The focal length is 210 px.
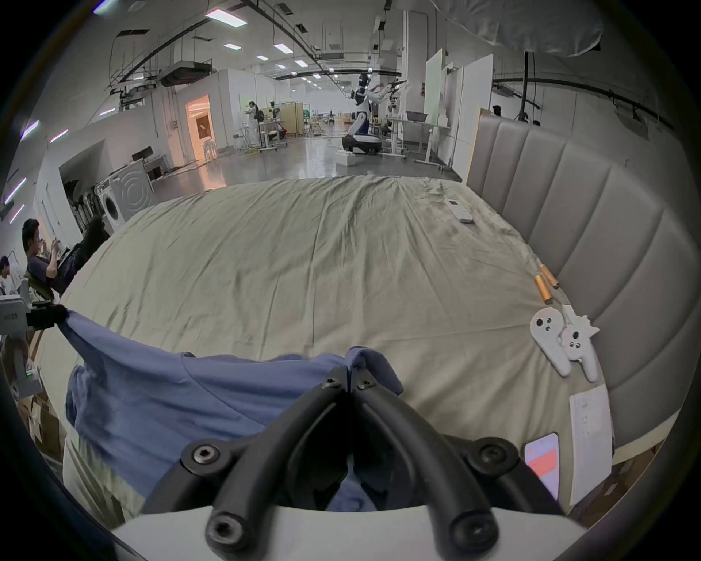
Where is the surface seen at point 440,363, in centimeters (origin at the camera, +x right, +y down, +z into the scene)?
(12.5, 11.6, 25.7)

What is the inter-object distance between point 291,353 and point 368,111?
3.90 metres

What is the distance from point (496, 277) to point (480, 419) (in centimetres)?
30.0

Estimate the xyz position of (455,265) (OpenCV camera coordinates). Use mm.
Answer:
(221, -33, 401)

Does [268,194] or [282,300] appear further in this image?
[268,194]

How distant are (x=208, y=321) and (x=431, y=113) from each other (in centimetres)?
402.2

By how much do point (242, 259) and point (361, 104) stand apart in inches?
147.50

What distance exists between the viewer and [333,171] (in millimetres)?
2535

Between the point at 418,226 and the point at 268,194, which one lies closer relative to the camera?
the point at 418,226

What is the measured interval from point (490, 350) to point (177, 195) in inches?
176.08

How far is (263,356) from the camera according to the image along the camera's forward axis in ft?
0.87

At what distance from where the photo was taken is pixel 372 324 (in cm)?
30.6

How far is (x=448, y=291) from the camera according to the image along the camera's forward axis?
13.82 inches

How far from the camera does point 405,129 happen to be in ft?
12.79

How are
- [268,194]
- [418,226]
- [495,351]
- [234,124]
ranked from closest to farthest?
[495,351] < [418,226] < [268,194] < [234,124]

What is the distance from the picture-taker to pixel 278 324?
30.5 centimetres

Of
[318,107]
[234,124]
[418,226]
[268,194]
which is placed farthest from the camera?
[318,107]

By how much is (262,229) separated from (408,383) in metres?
0.48

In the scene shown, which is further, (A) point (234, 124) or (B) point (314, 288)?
(A) point (234, 124)

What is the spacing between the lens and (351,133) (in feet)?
10.15

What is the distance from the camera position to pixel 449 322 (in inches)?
11.99

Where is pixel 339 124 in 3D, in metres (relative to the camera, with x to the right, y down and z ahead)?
(-0.363, -4.949, 5.348)

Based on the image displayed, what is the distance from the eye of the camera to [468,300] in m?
0.34
